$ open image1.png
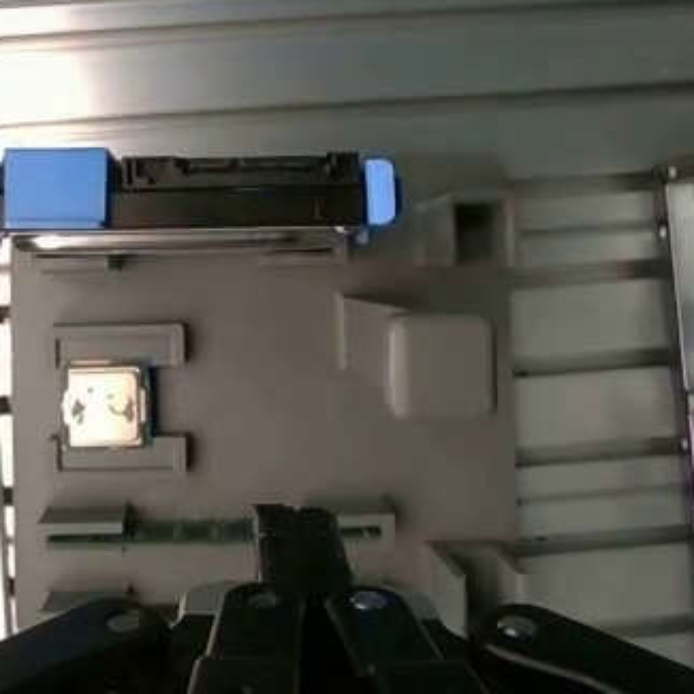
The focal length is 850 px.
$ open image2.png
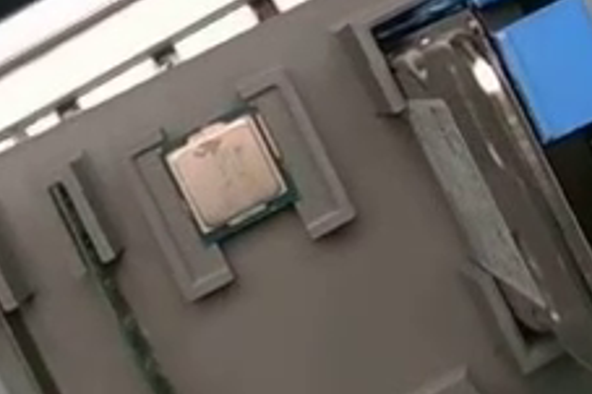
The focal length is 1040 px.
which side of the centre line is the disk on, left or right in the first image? left
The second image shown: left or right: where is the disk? right
